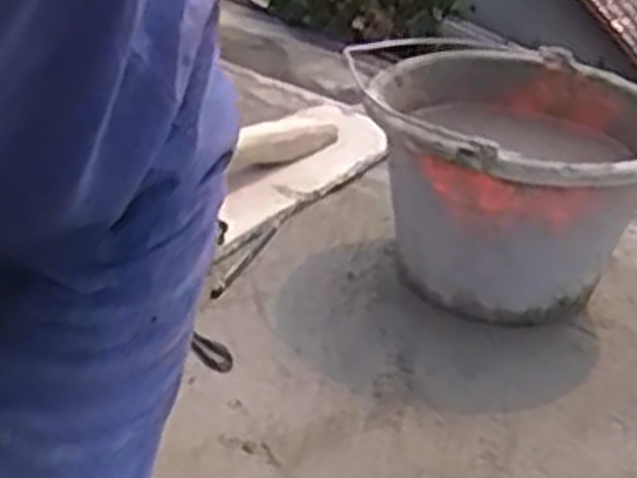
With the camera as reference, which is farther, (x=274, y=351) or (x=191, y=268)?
(x=274, y=351)

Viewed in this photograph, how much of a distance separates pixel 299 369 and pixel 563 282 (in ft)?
0.709

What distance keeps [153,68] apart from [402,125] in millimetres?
532

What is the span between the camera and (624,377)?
2.784ft

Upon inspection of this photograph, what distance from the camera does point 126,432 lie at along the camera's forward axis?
0.418 metres

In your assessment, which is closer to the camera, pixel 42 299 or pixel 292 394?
pixel 42 299

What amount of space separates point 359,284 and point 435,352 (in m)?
0.100

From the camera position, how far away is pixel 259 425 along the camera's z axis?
752mm

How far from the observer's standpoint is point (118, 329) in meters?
0.391

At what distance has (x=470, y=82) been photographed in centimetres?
95.6

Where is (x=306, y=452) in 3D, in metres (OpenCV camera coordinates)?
(-0.009, 0.141, 0.739)

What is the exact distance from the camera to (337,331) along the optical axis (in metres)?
0.853

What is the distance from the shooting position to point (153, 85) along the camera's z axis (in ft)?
0.993

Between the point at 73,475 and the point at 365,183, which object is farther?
the point at 365,183

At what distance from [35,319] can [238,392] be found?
395 mm

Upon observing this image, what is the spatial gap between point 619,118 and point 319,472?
0.404m

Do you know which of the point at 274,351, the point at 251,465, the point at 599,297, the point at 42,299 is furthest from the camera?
the point at 599,297

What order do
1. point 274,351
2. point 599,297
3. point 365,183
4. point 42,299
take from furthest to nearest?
point 365,183 > point 599,297 > point 274,351 > point 42,299

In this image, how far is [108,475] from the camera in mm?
418

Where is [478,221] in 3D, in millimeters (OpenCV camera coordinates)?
(118, -13, 834)

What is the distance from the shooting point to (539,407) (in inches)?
31.45

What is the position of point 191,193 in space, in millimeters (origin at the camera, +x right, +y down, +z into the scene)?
(-44, -16, 381)

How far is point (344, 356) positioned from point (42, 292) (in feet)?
1.484
